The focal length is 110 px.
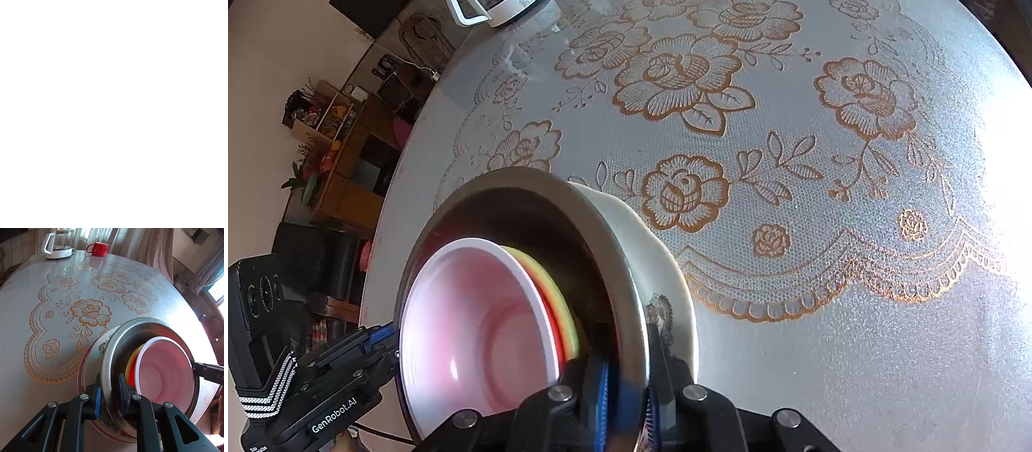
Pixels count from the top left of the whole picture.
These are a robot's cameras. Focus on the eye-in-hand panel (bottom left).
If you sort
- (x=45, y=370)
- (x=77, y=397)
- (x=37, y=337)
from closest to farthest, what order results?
(x=77, y=397) < (x=45, y=370) < (x=37, y=337)

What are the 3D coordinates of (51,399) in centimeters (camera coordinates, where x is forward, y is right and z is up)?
(12.1, -9.0, -8.8)

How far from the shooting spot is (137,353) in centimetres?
11.8

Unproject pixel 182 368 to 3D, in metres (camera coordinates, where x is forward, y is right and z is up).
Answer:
(0.139, 0.114, -0.044)

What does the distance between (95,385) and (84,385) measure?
0.03 m

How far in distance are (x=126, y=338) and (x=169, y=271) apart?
7.260 feet

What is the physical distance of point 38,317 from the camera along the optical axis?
0.589 feet

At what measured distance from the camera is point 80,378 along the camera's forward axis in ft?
0.41

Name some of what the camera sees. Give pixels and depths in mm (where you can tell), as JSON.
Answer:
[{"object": "lace-print table", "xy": [16, 348]}, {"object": "steel bowl", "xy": [118, 352], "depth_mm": 127}, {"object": "red mug", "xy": [98, 248]}, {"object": "glass kettle", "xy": [58, 244]}, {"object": "flower-patterned ceramic bowl", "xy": [92, 358], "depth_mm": 134}, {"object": "white bowl", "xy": [164, 376], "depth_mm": 155}]

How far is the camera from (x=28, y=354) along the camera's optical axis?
140mm

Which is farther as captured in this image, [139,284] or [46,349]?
[139,284]

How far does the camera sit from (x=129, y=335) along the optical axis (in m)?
0.14

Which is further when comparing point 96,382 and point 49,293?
point 49,293

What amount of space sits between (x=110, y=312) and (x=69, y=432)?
0.24 metres

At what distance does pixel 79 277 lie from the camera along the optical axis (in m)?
0.29

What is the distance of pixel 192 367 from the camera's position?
0.448 feet

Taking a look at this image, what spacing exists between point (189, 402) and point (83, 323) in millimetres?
237

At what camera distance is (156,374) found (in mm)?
159
